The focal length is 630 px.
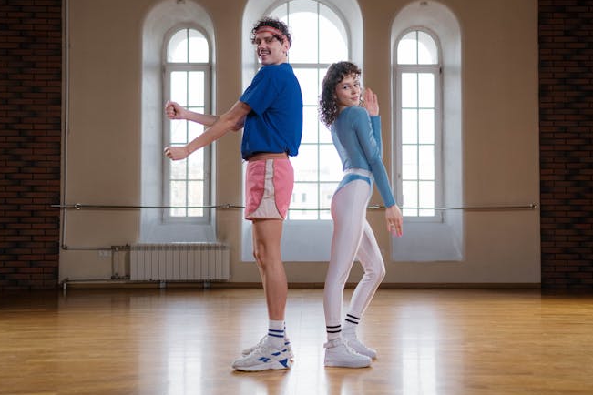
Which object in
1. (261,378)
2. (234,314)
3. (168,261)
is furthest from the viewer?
(168,261)

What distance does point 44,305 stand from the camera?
5.08 meters

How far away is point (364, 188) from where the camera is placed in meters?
2.86

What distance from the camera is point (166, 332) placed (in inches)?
149

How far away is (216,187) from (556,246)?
344cm

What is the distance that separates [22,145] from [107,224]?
1133 mm

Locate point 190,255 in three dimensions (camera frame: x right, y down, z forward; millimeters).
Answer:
(-1035, 566, 6205)

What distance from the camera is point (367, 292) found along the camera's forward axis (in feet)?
9.86

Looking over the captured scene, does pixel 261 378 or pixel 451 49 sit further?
pixel 451 49

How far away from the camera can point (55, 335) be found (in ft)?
12.2

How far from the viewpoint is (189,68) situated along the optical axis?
276 inches

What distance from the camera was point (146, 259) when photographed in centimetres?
617

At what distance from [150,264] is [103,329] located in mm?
2253

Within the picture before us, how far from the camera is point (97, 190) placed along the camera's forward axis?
6.26m

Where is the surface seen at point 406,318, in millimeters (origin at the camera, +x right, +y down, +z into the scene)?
(752, 823, 4316)

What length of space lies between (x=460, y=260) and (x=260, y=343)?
391 cm

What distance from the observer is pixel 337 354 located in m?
2.82

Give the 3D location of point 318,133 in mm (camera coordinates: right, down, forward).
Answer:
(245, -720, 7076)

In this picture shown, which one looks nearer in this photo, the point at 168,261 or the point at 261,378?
the point at 261,378

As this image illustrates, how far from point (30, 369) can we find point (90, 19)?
439 cm

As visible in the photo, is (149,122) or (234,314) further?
(149,122)

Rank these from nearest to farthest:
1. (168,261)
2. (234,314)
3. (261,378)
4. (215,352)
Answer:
(261,378) → (215,352) → (234,314) → (168,261)

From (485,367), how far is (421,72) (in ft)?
15.7
